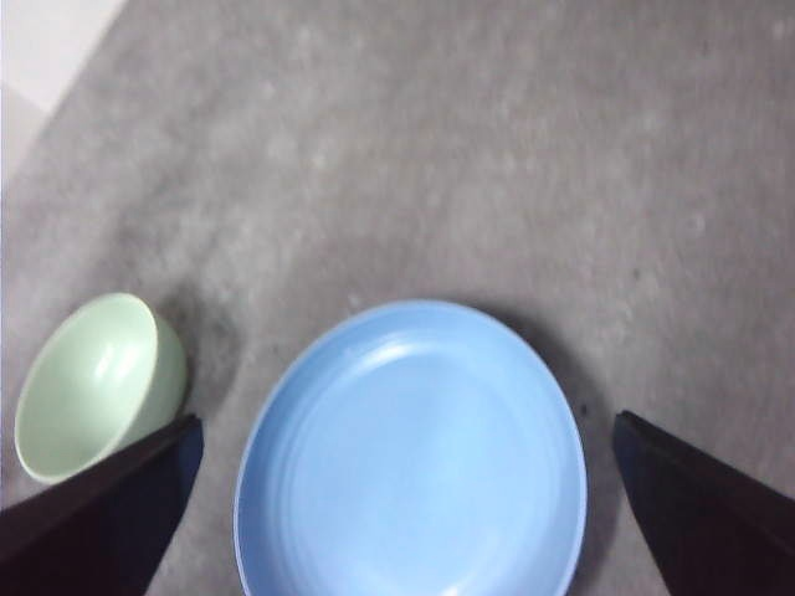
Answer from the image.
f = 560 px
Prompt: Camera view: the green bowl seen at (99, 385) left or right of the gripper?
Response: left

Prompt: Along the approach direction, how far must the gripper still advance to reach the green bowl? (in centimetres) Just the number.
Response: 30.5

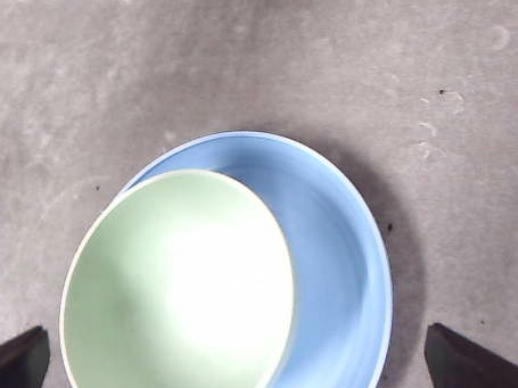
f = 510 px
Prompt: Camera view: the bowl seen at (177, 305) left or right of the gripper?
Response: left

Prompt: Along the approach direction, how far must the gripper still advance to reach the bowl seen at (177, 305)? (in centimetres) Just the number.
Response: 14.5

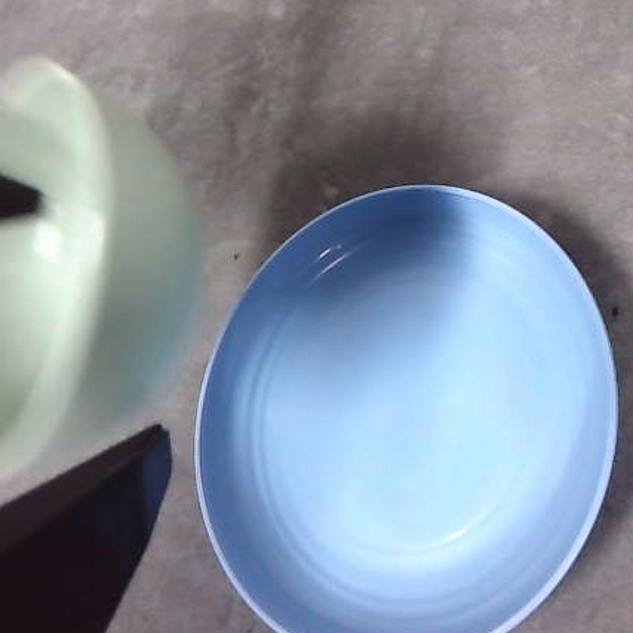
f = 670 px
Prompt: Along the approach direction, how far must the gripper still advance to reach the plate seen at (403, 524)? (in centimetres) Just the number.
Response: 12.9

